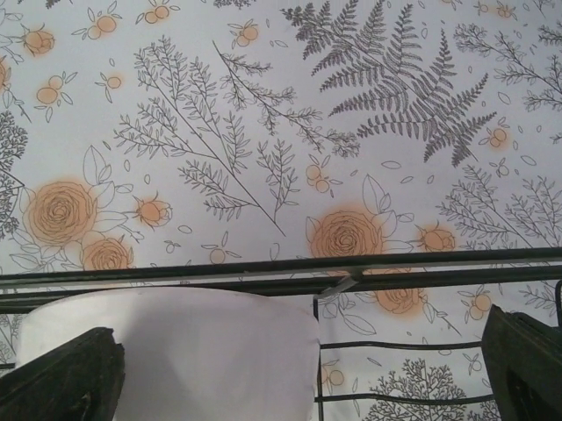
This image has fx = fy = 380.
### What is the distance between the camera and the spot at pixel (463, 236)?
228 mm

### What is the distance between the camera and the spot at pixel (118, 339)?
101 mm

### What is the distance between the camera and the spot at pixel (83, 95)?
244 mm

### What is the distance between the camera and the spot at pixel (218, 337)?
109 mm

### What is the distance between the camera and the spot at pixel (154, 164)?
236 mm

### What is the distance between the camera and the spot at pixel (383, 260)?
221 mm

